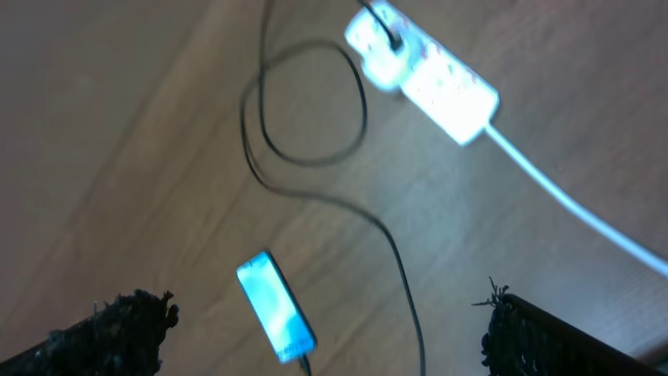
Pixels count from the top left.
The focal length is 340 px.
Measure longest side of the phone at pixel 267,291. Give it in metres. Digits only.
0.163

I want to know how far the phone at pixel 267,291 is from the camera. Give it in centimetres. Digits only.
52.4

